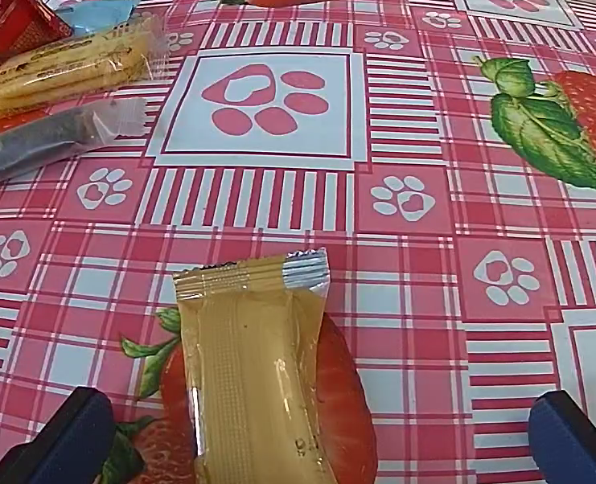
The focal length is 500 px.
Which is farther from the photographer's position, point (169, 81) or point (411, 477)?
point (169, 81)

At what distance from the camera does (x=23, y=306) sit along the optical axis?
13.2cm

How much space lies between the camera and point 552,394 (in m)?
0.098

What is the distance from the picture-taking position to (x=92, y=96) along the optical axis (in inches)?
7.52

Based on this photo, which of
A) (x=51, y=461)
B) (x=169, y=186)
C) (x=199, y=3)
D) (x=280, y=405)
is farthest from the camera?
(x=199, y=3)

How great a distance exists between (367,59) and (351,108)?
0.114 feet

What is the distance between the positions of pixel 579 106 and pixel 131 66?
0.186 m

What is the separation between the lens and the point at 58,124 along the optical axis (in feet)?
0.523

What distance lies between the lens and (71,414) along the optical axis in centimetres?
9.2

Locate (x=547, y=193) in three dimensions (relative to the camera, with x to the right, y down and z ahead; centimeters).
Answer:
(8.3, -1.7, 15.1)

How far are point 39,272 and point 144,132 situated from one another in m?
0.065

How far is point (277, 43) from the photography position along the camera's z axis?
0.207 metres

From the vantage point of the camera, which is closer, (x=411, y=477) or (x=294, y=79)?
(x=411, y=477)

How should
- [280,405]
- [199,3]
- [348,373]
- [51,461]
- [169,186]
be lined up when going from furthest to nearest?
1. [199,3]
2. [169,186]
3. [348,373]
4. [280,405]
5. [51,461]

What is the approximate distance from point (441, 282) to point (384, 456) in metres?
0.051

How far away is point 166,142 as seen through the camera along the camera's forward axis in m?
0.170

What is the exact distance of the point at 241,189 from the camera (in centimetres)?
15.6

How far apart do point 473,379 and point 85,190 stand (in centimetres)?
13.4

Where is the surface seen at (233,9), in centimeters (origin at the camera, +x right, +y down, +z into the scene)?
(-3.3, -11.8, 23.1)

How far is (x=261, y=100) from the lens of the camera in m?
0.182

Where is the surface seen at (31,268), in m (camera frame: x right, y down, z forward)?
(-0.084, 0.008, 0.141)

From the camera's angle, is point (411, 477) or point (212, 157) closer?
point (411, 477)

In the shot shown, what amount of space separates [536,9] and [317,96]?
0.157 metres
